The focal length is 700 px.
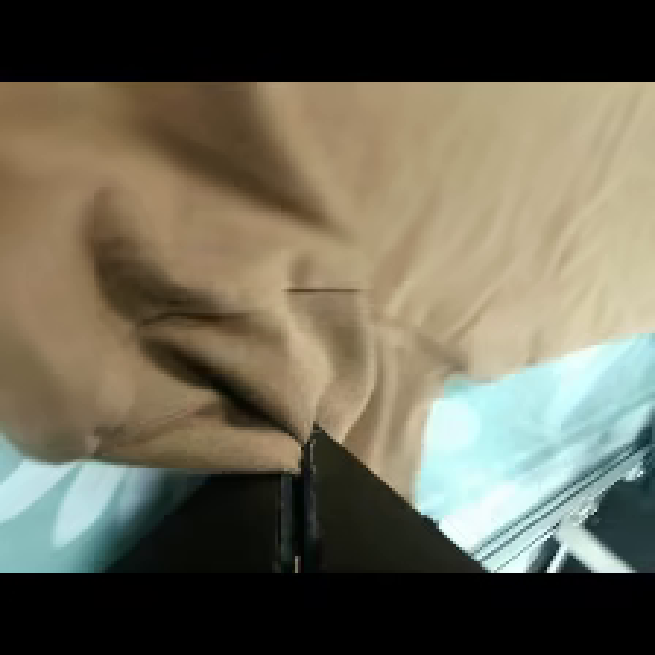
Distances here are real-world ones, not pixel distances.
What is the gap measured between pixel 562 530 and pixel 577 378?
189 mm

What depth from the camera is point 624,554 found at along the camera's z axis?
572 millimetres

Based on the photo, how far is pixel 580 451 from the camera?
0.538 metres

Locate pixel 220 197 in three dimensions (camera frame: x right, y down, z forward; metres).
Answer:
(-0.019, -0.031, 0.154)

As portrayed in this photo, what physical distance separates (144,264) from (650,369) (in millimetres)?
548

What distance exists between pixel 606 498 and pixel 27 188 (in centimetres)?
62.6

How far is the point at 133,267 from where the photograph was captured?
13.7 centimetres

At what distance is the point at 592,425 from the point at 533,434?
0.124 m

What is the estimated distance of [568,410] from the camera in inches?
18.19

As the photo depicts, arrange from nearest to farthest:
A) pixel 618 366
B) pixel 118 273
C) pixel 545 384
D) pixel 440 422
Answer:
pixel 118 273 → pixel 440 422 → pixel 545 384 → pixel 618 366

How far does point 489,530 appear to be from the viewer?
0.455 meters

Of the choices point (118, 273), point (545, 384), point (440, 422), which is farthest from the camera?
point (545, 384)

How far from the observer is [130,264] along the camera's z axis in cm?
13.7

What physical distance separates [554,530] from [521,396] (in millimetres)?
241

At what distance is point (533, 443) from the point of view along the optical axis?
437 millimetres

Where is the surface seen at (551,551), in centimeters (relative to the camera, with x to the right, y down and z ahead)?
(20.8, 18.0, 59.4)

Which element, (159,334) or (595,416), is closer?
(159,334)

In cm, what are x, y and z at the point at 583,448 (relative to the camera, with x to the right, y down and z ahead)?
(21.4, 8.5, 54.1)

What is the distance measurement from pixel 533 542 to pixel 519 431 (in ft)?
0.598

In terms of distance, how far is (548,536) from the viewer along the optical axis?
1.864 ft

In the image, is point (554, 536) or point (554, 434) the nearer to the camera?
point (554, 434)

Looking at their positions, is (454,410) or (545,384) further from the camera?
(545,384)

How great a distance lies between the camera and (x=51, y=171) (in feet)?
0.399
